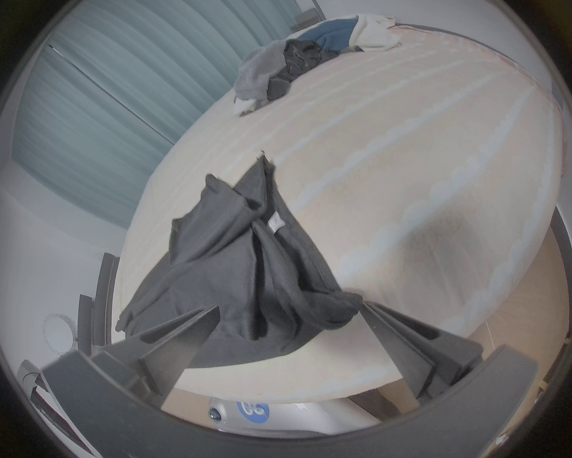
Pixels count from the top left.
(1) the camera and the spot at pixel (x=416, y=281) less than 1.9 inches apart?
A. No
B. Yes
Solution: A. No
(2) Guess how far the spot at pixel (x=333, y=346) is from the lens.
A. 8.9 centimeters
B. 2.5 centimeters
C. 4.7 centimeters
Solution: A. 8.9 centimeters
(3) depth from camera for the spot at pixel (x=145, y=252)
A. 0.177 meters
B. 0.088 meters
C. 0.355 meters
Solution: C. 0.355 meters
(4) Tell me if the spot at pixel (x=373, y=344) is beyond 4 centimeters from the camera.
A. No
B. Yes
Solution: B. Yes
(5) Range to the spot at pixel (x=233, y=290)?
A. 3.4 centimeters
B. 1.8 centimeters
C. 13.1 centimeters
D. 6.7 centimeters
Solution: C. 13.1 centimeters
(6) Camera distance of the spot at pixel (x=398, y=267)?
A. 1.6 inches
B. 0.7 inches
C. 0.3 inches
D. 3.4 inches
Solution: D. 3.4 inches
